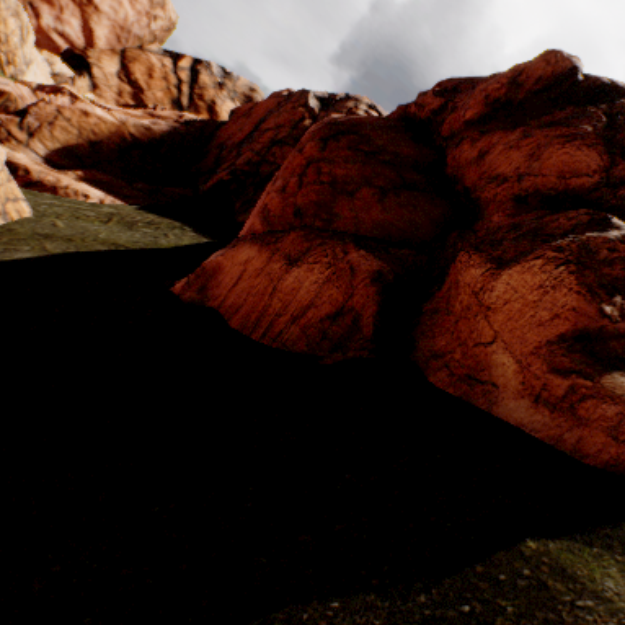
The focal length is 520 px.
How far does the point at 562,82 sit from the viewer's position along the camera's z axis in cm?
1000

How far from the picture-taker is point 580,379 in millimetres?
6177

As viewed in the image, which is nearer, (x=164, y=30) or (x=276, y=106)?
(x=276, y=106)

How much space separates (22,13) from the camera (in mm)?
42494

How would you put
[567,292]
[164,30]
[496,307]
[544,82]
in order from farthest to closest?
[164,30] > [544,82] > [496,307] > [567,292]

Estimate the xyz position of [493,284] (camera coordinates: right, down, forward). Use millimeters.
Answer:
(2744, -439, 7541)

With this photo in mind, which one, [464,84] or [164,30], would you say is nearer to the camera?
[464,84]

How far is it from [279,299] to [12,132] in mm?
24267

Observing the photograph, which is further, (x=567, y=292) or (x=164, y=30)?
(x=164, y=30)

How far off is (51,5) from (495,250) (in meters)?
58.4

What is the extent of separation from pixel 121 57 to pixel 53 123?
31665mm

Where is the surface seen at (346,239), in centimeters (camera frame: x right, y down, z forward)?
(79, -161, 1106)

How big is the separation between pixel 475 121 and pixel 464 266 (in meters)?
4.45

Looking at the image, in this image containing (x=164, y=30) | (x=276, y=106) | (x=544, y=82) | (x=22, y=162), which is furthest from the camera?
(x=164, y=30)

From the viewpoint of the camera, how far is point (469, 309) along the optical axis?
8085mm

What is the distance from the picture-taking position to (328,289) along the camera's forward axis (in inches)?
421

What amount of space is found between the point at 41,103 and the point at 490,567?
33.1 m

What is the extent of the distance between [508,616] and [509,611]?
5 cm

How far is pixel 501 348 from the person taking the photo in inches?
288

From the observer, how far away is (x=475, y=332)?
7892 mm

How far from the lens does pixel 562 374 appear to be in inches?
251

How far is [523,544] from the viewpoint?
15.6ft

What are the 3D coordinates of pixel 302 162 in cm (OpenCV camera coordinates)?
(-17, -377, 1283)
